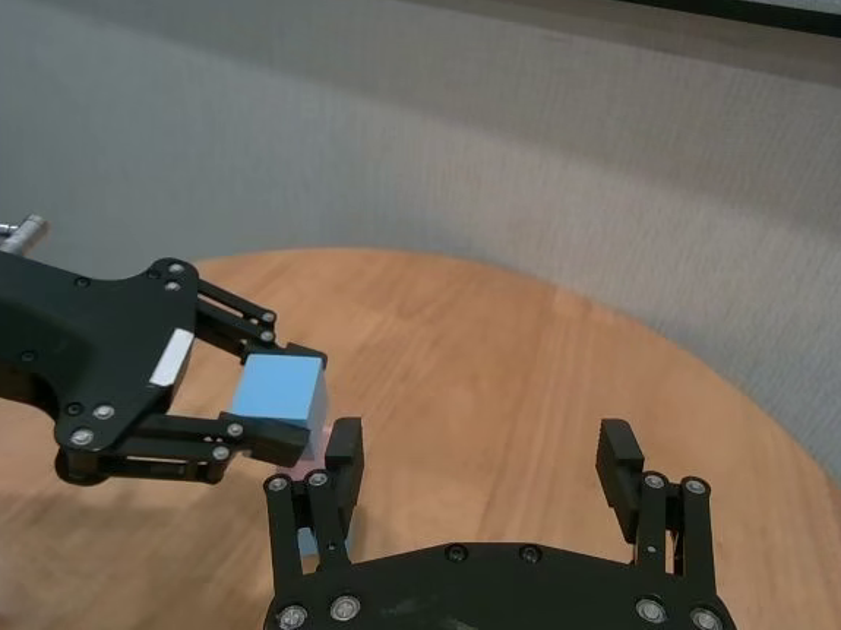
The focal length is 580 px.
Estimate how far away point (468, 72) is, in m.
0.48
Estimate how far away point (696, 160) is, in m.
0.41
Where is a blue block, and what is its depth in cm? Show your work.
Position in the image: (283, 388)
Edges: (235, 396), (326, 410)
Size in the image = √((326 - 235)² + (410 - 396)²) = 92 px
True size ≈ 3.6 cm
Depth = focal length × true size / size in the image = 580 × 3.6 / 92 = 22.7 cm
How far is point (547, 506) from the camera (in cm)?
32.1
